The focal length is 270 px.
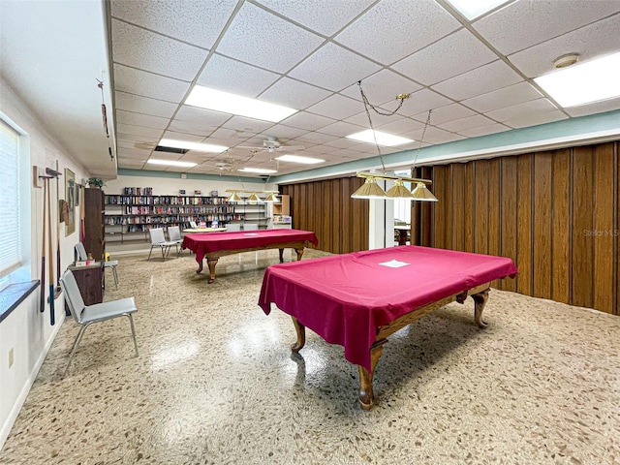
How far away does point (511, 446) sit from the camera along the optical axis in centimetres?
159

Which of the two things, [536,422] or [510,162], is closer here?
[536,422]

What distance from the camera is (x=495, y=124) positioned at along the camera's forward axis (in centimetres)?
377

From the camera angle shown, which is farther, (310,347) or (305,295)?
(310,347)

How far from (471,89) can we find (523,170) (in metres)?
2.39

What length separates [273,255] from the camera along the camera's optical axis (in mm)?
7742

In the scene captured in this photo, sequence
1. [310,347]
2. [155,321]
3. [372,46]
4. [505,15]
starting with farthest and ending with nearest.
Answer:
1. [155,321]
2. [310,347]
3. [372,46]
4. [505,15]

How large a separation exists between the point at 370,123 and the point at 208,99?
2103mm

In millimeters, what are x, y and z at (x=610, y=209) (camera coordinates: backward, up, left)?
(-3535, 296, -3905)

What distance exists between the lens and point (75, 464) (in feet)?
4.78

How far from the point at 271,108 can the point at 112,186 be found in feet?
22.5

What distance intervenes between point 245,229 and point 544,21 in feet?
25.1

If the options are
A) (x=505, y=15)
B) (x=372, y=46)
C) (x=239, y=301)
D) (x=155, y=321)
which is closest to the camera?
(x=505, y=15)

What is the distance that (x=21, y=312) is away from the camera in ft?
6.59

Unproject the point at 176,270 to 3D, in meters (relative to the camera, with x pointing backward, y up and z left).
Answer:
(-5.88, -0.83, 2.88)

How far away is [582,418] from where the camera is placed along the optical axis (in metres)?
1.79

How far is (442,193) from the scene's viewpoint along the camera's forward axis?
5332 millimetres

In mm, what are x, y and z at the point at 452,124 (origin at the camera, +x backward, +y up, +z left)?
(-3787, 1502, -1987)

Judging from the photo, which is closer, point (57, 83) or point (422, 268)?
point (57, 83)

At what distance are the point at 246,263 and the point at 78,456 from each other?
5.25 metres

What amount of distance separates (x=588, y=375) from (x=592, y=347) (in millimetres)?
680

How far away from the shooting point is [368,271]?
271 cm

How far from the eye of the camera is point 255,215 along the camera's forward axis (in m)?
10.4
